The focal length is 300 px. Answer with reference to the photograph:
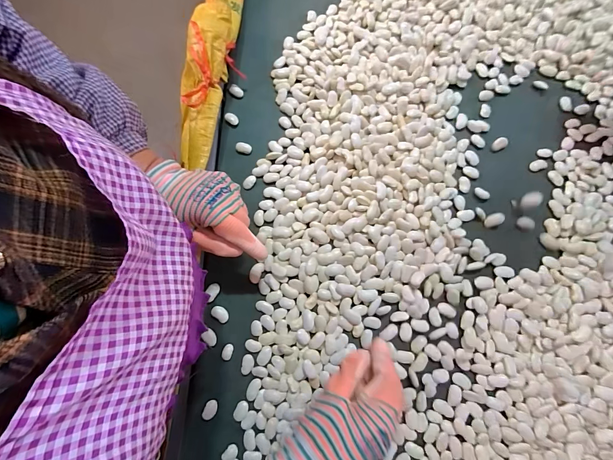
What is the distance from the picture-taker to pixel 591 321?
0.361 m

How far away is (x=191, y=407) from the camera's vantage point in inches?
13.81

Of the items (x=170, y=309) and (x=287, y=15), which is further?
(x=287, y=15)

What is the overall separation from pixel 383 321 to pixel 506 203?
8.82 inches

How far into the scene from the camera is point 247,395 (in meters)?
0.356

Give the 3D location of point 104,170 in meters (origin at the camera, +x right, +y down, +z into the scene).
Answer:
(-0.117, -0.034, 0.175)

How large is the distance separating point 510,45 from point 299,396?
568mm

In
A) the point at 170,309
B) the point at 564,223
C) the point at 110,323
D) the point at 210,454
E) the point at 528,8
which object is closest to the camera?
the point at 110,323

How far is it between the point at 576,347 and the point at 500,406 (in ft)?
0.369

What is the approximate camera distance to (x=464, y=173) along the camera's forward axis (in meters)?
0.409

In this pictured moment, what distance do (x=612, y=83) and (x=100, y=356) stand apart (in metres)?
0.670

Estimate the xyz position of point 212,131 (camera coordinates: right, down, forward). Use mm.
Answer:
(-117, -121, 373)

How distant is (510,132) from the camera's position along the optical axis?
16.64 inches

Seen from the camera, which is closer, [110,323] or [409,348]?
[110,323]

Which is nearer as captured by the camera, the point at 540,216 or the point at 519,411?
the point at 519,411

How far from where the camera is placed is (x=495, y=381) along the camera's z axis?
35.6 centimetres

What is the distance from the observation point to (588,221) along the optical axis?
38.6 cm

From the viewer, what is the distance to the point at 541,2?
44.9cm

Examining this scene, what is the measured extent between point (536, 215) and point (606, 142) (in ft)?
0.514

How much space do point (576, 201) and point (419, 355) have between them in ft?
0.939

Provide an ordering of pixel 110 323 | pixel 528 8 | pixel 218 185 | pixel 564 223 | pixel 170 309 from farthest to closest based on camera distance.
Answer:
pixel 528 8 → pixel 564 223 → pixel 218 185 → pixel 170 309 → pixel 110 323

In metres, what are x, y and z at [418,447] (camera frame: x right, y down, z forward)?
(0.128, 0.249, 0.348)

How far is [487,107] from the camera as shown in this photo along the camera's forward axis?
430 mm
